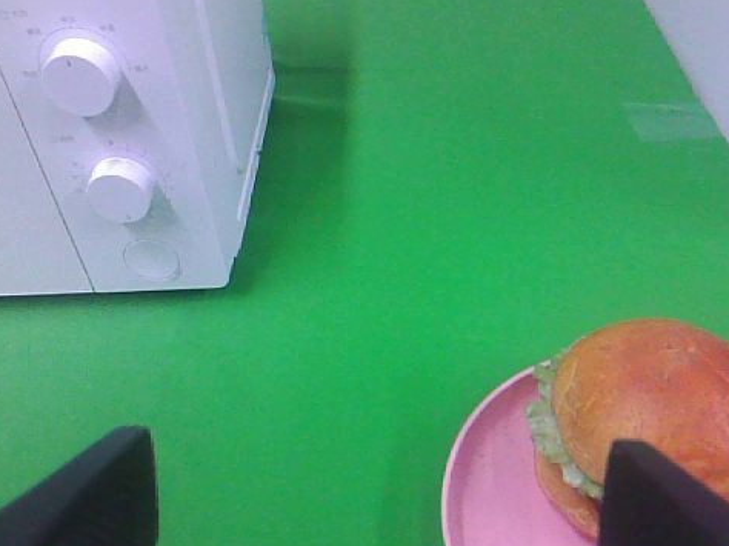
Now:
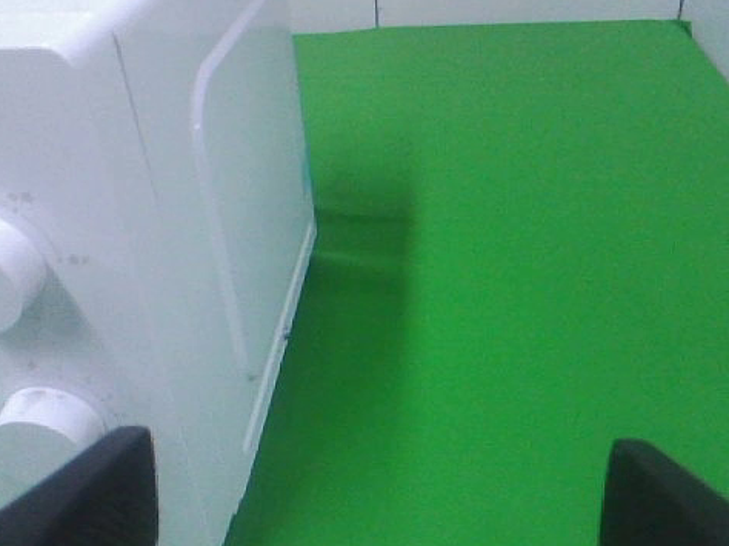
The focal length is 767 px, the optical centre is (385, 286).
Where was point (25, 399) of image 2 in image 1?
[108, 163]
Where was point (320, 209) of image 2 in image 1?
[278, 63]
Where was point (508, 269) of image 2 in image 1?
[423, 102]
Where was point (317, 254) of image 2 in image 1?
[278, 97]
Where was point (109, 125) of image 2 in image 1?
out of view
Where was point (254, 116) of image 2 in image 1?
out of view
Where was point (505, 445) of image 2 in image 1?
[417, 214]
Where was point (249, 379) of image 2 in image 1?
[239, 171]
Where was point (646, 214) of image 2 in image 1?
[531, 57]
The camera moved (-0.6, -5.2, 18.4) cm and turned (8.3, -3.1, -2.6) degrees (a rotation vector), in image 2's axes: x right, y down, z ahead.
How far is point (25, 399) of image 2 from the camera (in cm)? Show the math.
In image 1: (108, 163)
Lens distortion: small
Without the rotation = (108, 163) rotated by (-8.3, 3.1, 2.6) degrees = (161, 265)
Disparity in x = 161 - 25 = 136 px
Pixels from centre = 161 - 385 = -224 px
Depth = (focal length × move right - pixels from centre × move ahead) / disparity = (767 × (-0.6) - (-224) × 18.4) / 136 = (-460.2 - (-4121.6)) / 136 = 3661.4 / 136 = 26.9 cm
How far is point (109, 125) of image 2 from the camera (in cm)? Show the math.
In image 1: out of view, so can't triangulate
Depth by eye ≈ 22.7 cm
